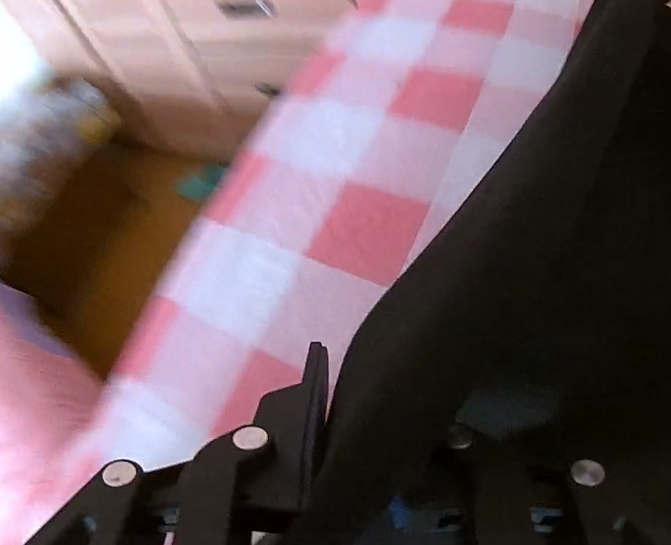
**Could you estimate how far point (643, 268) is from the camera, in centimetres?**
18 centimetres

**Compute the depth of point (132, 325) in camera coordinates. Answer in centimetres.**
107 centimetres

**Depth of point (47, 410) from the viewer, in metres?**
0.45 metres

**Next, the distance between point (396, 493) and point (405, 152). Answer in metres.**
0.22 metres

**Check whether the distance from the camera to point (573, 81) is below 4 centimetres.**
no

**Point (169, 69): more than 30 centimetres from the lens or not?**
yes

